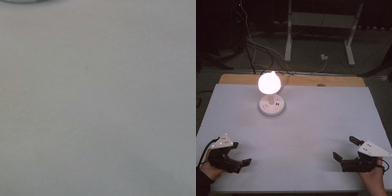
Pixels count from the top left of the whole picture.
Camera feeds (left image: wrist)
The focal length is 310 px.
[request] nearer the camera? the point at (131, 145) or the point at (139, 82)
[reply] point at (131, 145)
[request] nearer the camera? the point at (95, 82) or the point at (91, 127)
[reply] point at (91, 127)
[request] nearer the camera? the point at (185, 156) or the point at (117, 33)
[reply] point at (185, 156)
